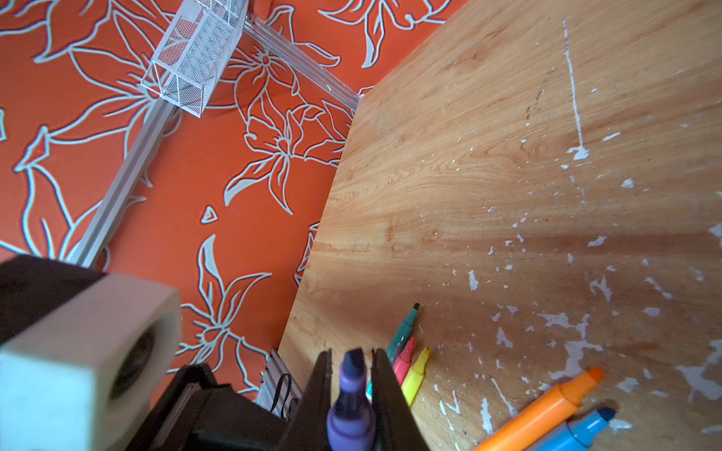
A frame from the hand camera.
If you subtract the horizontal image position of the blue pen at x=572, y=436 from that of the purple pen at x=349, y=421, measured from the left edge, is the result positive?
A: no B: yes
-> A: no
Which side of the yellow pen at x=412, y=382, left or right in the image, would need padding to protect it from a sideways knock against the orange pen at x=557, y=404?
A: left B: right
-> B: right
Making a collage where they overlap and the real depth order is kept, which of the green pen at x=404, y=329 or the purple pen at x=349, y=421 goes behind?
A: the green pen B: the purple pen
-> A: the green pen
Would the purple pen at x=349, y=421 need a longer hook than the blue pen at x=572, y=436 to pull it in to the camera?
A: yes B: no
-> B: no
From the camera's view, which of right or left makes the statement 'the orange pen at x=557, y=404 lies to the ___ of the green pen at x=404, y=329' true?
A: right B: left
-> A: right
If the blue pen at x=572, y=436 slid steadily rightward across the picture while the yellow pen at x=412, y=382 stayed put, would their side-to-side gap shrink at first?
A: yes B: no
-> B: no
